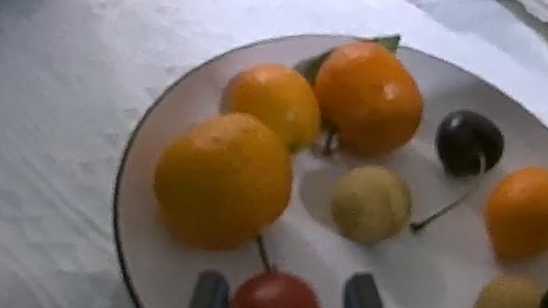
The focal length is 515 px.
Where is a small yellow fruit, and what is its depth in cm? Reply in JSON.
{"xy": [369, 204], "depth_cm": 16.4}
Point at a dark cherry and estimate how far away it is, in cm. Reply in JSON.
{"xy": [468, 142], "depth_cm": 19.3}
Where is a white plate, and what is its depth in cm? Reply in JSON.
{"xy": [453, 78], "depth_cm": 21.9}
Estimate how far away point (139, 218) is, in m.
0.146
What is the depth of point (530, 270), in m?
0.175
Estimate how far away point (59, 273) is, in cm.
15.5
